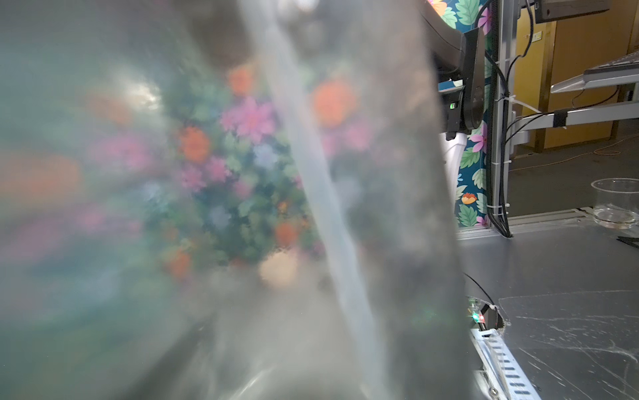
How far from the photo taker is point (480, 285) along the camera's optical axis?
0.524 m

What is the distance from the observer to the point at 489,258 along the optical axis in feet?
1.960

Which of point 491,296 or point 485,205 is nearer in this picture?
point 491,296

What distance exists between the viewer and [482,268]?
1.869ft

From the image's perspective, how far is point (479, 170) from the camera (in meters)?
0.646

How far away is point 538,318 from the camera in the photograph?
0.422m

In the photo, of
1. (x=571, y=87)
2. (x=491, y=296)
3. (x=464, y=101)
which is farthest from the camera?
(x=491, y=296)

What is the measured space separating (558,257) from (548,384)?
35.4cm

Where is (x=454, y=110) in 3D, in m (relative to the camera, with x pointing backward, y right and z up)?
(-0.342, 0.225, 0.131)

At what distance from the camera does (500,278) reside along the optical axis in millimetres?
527

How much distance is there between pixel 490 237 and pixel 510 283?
209 millimetres

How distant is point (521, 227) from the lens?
0.687 m

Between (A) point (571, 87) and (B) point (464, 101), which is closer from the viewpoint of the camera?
(B) point (464, 101)

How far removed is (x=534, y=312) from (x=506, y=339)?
0.094 metres

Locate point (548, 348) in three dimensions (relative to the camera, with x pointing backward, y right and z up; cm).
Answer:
(-37.3, 40.4, -23.1)

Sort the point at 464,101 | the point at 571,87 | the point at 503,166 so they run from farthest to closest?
the point at 503,166 > the point at 571,87 > the point at 464,101

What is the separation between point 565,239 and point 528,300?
286 mm

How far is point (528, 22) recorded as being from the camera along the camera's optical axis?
518 mm

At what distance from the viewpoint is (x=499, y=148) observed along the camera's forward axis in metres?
0.588

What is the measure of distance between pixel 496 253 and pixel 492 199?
0.470 ft

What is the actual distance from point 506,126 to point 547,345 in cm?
45.8

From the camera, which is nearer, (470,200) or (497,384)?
(497,384)

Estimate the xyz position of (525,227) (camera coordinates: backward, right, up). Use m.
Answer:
(-0.683, 0.667, -0.075)
